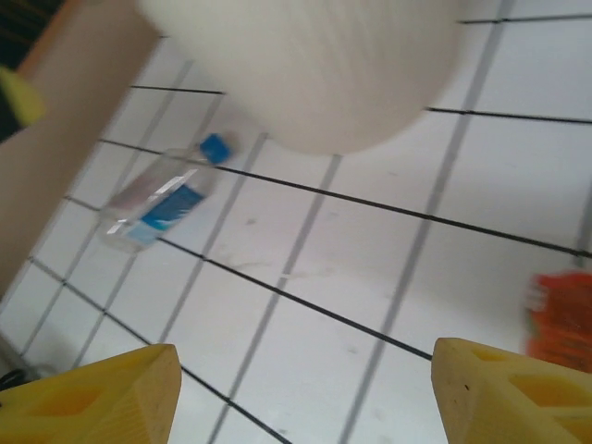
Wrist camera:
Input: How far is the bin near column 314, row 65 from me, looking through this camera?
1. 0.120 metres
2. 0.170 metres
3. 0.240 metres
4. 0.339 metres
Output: 3. 0.240 metres
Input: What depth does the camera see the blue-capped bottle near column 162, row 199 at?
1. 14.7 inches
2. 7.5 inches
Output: 1. 14.7 inches
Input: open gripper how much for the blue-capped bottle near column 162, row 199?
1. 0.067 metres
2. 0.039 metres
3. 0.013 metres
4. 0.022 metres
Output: 1. 0.067 metres
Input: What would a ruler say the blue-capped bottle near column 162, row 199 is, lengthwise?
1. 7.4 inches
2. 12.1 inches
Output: 1. 7.4 inches
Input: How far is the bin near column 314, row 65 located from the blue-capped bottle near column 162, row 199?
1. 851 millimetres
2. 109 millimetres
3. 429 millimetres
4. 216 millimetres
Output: 4. 216 millimetres
